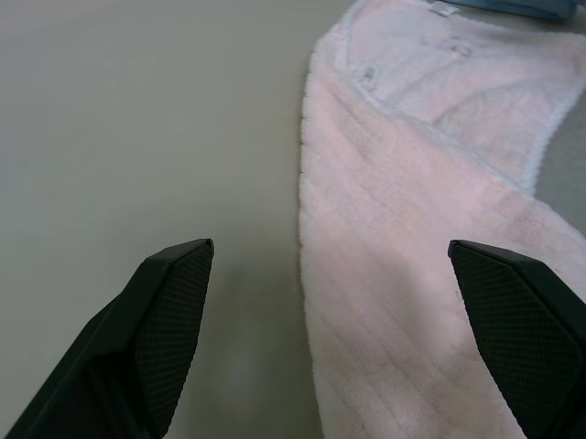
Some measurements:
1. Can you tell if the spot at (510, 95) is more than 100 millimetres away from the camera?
Yes
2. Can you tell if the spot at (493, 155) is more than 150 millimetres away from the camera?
Yes
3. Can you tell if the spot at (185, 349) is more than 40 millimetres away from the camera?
Yes
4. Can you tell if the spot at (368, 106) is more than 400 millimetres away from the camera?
No
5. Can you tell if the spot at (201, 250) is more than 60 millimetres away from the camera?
Yes
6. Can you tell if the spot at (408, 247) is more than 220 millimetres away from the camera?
No
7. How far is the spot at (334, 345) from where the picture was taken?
130 millimetres
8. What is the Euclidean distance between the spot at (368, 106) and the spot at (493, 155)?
78 millimetres
